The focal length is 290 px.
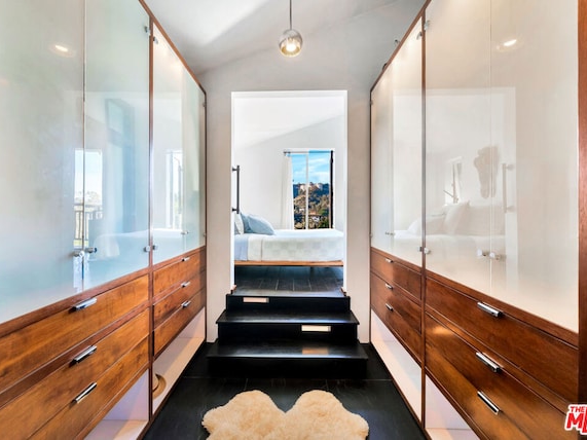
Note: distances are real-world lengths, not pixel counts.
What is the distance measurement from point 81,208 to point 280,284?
7.79 ft

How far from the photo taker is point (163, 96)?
1859mm

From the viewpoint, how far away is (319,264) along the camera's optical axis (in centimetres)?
352

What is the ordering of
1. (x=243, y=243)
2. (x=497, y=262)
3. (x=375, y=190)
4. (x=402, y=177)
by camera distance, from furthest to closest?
(x=243, y=243), (x=375, y=190), (x=402, y=177), (x=497, y=262)

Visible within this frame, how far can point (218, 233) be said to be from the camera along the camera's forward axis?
2.83 meters

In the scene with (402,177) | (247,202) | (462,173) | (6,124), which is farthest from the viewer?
(247,202)

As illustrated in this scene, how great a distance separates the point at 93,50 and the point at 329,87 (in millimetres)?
2091

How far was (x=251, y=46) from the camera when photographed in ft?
8.69

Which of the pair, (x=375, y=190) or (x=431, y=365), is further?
(x=375, y=190)

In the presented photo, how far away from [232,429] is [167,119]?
1.98m

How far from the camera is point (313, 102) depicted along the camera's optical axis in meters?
4.72

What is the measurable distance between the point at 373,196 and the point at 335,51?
4.76 ft

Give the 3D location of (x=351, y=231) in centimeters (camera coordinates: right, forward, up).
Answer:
(56, 283, -11)

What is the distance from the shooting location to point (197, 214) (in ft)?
8.46

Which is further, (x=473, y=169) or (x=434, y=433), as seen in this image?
(x=434, y=433)

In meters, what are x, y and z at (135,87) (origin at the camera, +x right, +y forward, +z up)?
(-0.85, 1.51, 0.71)

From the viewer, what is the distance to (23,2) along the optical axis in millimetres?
843

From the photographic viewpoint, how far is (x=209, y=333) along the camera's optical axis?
2826mm

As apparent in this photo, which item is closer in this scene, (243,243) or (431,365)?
(431,365)

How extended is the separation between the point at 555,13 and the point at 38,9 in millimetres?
1559

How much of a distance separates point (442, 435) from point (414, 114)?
1.90 meters

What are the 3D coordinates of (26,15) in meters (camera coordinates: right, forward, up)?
(-0.82, 0.85, 0.62)

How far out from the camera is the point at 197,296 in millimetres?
2604
